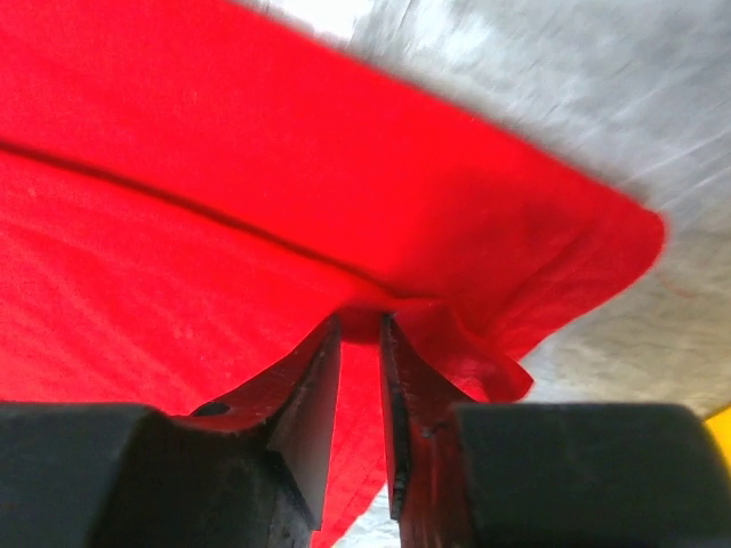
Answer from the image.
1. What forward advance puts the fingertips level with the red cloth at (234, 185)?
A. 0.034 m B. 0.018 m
B. 0.018 m
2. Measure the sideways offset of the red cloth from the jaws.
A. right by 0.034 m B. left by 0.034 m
B. left by 0.034 m
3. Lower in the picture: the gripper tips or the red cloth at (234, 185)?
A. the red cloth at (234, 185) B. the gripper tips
B. the gripper tips
